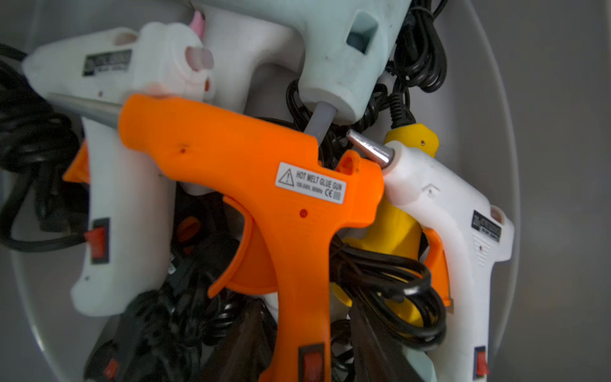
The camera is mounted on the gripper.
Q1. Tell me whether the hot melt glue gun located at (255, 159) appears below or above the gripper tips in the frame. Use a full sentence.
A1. In the frame, the hot melt glue gun located at (255, 159) is above the gripper tips.

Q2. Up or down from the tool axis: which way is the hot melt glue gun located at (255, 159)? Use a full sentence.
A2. To aim directly at the hot melt glue gun located at (255, 159), the end effector must shift, in its own frame, up.

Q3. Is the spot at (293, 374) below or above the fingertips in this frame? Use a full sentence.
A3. In the frame, the spot at (293, 374) is below the fingertips.

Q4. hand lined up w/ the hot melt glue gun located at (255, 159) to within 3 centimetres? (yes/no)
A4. no

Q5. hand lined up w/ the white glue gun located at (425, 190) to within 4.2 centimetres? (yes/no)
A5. no

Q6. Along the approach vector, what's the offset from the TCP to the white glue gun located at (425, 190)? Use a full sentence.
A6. Along where the gripper points, the separation between its tips and the white glue gun located at (425, 190) is 30 millimetres.

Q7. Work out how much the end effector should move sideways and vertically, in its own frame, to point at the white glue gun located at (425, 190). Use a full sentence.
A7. The in-plane displacement from the gripper axis to the white glue gun located at (425, 190) amounts to 58 millimetres to the right and 41 millimetres up.

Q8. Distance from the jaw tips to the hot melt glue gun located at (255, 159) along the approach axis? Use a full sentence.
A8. The gripper's remaining advance to be level with the hot melt glue gun located at (255, 159) is 13 millimetres.

